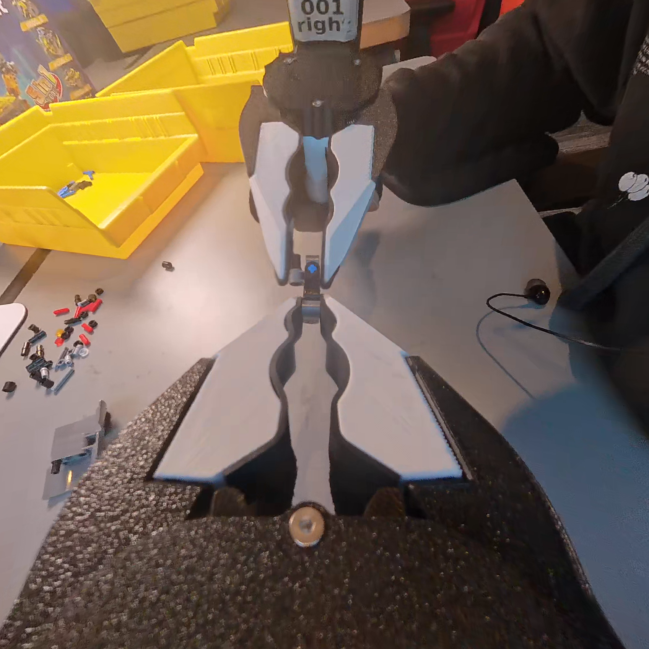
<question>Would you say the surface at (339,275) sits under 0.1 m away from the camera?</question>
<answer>no</answer>
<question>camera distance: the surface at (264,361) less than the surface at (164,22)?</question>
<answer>yes</answer>
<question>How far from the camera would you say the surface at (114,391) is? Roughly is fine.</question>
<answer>0.26 m</answer>
